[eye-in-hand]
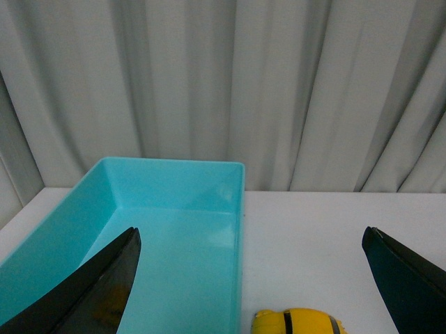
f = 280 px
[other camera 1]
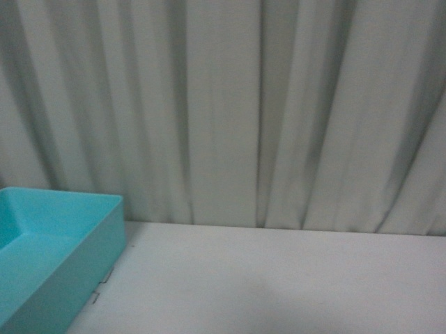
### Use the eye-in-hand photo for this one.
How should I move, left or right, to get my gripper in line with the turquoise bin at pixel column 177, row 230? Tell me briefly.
Going by the photo, left.

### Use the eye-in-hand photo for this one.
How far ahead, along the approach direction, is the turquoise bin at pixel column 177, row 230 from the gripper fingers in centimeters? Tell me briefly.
27.2 cm ahead.

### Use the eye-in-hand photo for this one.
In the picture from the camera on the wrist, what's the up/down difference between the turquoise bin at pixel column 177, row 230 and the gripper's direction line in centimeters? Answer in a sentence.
Shift 24.6 cm down to line up.

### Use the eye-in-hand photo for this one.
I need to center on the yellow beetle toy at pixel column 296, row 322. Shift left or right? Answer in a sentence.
For the yellow beetle toy at pixel column 296, row 322, it's right.

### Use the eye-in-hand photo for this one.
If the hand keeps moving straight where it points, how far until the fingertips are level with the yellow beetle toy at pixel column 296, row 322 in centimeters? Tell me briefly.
About 9.1 cm, forward only.

